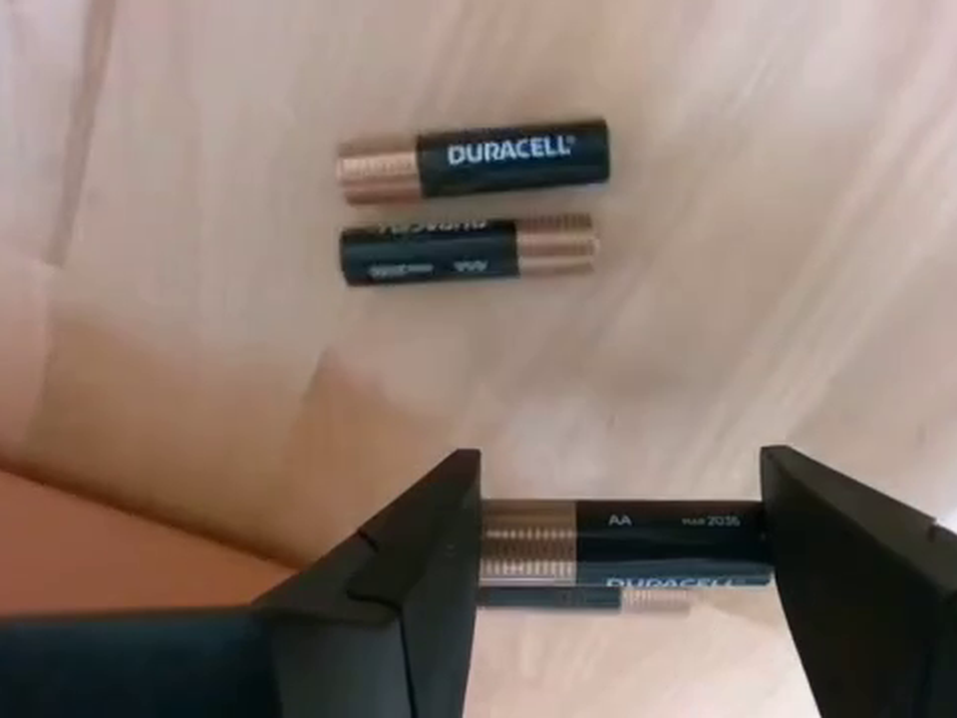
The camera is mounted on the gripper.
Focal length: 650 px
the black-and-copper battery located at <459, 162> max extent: 1.7 inches
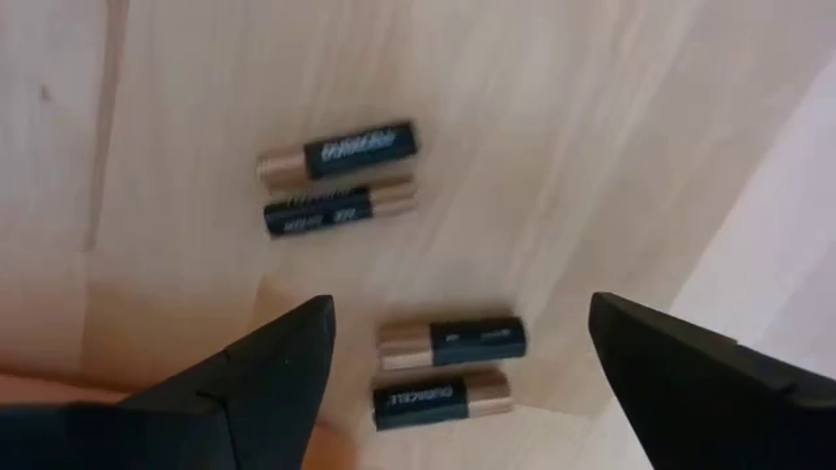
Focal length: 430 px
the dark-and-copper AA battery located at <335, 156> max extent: 1.7 inches
